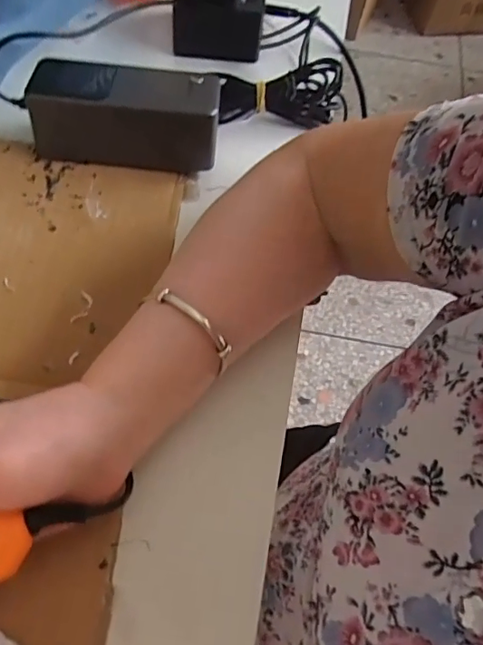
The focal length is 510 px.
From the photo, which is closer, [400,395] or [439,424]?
[439,424]

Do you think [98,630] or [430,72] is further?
[430,72]

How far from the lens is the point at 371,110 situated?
1.737 m

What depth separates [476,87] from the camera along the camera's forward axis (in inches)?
73.67

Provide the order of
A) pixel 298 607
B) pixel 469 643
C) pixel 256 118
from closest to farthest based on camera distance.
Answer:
pixel 469 643, pixel 298 607, pixel 256 118

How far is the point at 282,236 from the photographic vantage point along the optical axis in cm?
28.7

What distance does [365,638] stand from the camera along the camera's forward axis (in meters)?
0.212

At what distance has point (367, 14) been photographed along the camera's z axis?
1901 mm

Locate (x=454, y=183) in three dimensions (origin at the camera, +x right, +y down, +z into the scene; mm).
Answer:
(95, -62, 237)

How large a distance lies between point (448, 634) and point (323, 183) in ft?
0.735

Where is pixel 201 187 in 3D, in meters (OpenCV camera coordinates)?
(-0.030, -0.101, 0.388)

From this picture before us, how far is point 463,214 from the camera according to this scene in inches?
9.30

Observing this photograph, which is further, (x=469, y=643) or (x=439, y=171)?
(x=439, y=171)

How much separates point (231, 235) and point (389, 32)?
211.2 cm

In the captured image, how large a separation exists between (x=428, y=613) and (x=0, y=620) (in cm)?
18.6

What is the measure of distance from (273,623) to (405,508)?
145 mm

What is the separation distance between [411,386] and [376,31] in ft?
6.987

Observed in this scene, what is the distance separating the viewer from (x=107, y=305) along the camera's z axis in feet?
1.053

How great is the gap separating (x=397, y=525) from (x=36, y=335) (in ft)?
0.738

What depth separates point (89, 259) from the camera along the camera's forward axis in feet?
1.103

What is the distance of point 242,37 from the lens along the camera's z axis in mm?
457

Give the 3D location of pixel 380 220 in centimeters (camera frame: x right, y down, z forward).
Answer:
(8.0, -5.9, 30.5)

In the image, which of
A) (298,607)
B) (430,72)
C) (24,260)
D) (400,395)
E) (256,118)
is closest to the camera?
(400,395)
